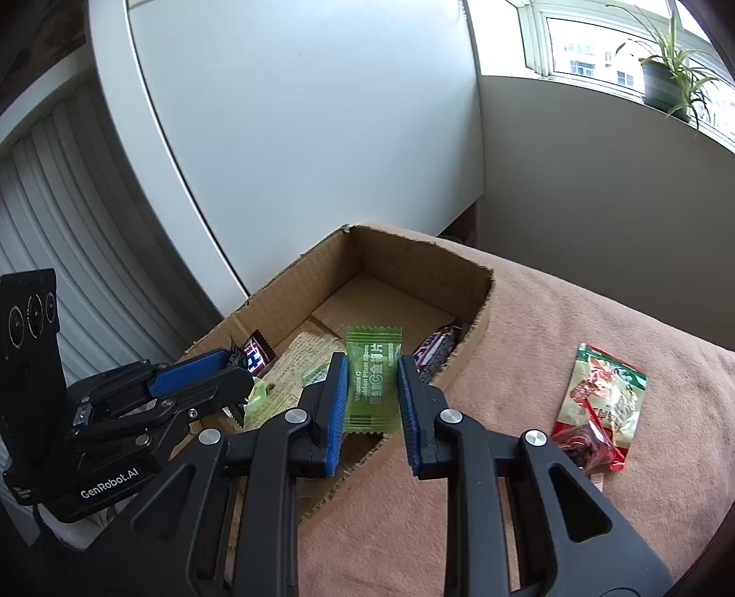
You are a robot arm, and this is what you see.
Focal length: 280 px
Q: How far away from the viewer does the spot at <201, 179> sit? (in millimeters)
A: Close to 227mm.
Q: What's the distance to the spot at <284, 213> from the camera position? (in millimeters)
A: Roughly 315mm.
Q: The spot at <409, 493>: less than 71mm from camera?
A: no
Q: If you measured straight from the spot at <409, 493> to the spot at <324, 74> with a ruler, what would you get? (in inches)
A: roughly 16.6in
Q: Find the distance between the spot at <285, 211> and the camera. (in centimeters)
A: Close to 31.5cm.
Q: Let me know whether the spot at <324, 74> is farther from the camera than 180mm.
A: yes
